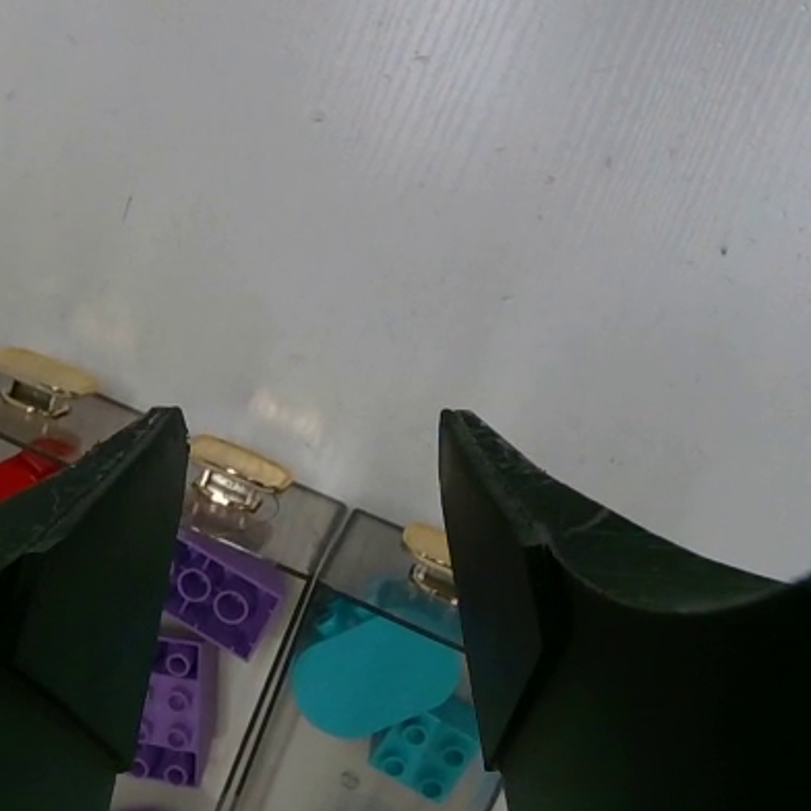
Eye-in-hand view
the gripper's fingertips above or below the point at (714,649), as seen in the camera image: Above
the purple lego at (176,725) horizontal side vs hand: Left
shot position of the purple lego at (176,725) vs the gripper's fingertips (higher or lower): Lower
